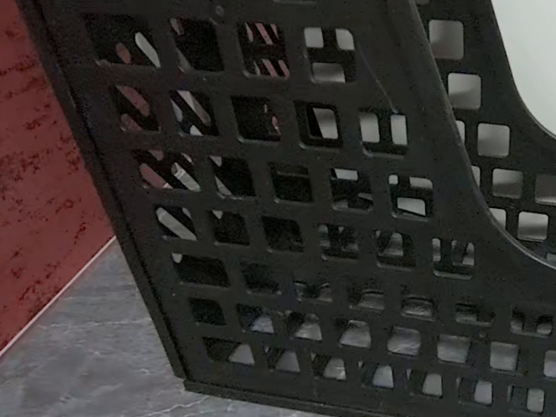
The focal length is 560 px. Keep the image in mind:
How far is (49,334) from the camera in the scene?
339mm

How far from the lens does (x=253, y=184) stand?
203 millimetres

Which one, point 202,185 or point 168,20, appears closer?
point 168,20

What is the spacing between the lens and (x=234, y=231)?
0.740 ft

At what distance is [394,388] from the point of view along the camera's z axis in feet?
0.740

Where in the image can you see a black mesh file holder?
(463, 285)

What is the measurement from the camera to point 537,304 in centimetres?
17.2

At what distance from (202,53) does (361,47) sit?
0.179ft

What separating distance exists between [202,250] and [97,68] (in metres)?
0.065

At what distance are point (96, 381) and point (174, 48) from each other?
17.4 cm

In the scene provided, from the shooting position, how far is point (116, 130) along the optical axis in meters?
0.216

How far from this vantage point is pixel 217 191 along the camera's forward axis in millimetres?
213

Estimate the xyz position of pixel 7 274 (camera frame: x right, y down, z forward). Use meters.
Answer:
(-0.152, 0.040, 0.421)

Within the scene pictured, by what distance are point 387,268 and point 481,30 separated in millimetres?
100

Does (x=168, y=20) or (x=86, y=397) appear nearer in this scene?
(x=168, y=20)

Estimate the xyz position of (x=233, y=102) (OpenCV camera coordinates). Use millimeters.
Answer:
(-11, -30, 191)

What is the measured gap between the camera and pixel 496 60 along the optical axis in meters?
0.222

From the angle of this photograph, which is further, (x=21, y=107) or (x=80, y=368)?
(x=21, y=107)
